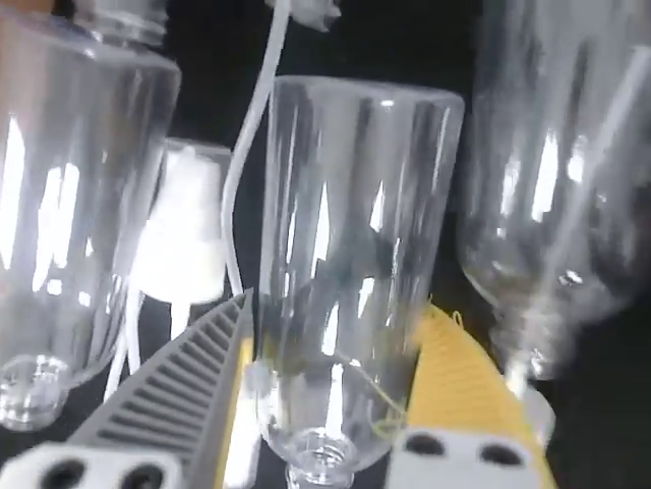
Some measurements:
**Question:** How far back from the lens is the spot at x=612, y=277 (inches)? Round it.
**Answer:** roughly 5 inches

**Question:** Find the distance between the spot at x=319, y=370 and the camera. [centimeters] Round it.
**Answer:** roughly 13 centimeters

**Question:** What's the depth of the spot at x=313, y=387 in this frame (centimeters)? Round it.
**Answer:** roughly 13 centimeters

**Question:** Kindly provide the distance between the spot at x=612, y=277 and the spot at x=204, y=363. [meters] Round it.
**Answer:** roughly 0.12 meters

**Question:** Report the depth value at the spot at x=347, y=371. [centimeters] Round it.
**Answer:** roughly 13 centimeters

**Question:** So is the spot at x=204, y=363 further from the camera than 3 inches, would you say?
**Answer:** yes

